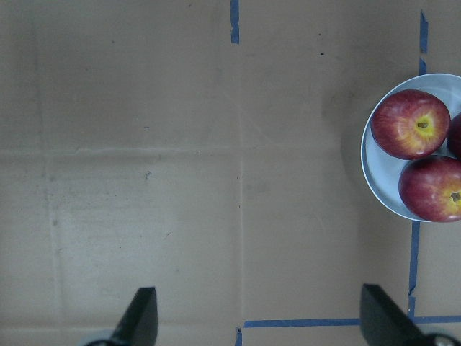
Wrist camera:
What's the along-axis gap between the gripper tips and the plate at pixel (382, 167), in centimetres? Round it. Answer in a sentence.

In the gripper's forward direction, the gap from the tips to the plate at pixel (382, 167) measures 27 centimeters.

Which way, and how far, should the hand shift sideways to be centered on the plate at pixel (382, 167), in centimetres? Round it. Answer in a sentence.

Measured sideways from the fingers, the position of the plate at pixel (382, 167) is 18 centimeters to the right.

What offset, measured in the gripper's frame, separates the fingertips from the apple at pixel (410, 122), in centimetres? Round it. Answer in a sentence.

Expressed in the hand's own frame, the displacement to the apple at pixel (410, 122) is 18 centimeters to the right, 9 centimeters up and 21 centimeters forward.

